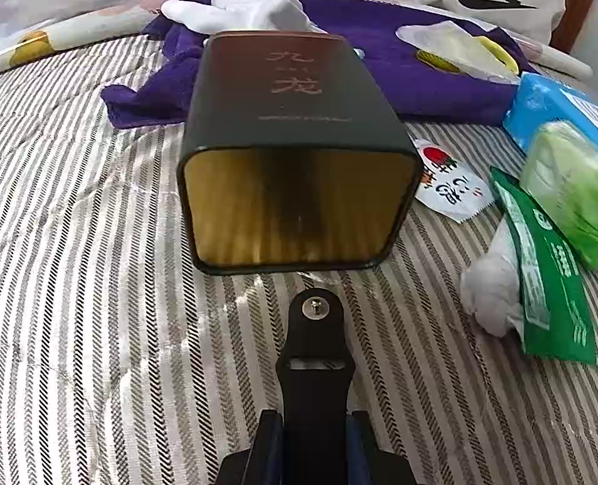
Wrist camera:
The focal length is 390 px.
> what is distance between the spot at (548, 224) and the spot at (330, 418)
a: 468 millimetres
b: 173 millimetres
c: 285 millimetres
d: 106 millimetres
b
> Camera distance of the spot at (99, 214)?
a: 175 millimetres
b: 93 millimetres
a
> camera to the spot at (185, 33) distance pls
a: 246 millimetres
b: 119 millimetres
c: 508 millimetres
a
